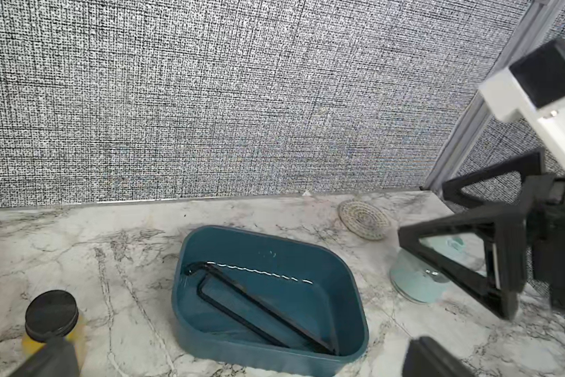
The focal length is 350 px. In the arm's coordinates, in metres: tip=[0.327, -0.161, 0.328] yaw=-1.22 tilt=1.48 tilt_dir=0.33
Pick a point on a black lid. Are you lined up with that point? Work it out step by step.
Black lid: at (50, 315)
Going straight down, the gripper lands: below the image
Offset right in the image ~ -0.119 m
Offset up in the image ~ 0.137 m
Image right, in the arm's axes = (cos(yaw), sin(yaw)) = (cos(-1.22), sin(-1.22)) = (0.344, -0.939)
Image up, in the arm's axes = (-sin(yaw), cos(yaw)) = (0.939, 0.344)
Move = offset right * image right + offset up * image up = -0.119 * (0.344, -0.939) + 0.137 * (0.939, 0.344) = (0.088, 0.159) m
New position = tip + move = (0.327, -0.161) + (0.088, 0.159) = (0.415, -0.002) m
Distance to move = sqrt(0.088**2 + 0.159**2) = 0.182 m
Lined up (within 0.02 m)? 0.182 >= 0.02, so no
